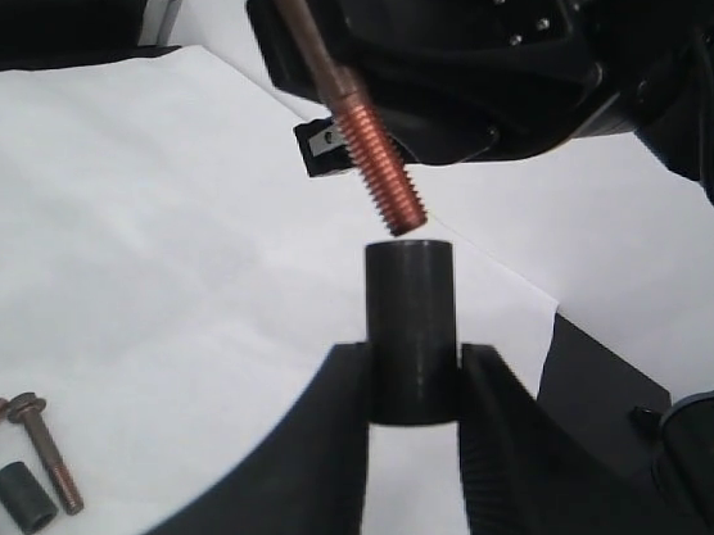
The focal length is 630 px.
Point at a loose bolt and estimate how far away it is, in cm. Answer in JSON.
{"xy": [45, 445], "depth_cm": 35.2}
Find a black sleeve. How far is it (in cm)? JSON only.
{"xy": [411, 327], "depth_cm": 11.8}
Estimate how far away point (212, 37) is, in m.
0.857
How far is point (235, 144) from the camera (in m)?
0.725
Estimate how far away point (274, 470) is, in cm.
7.5
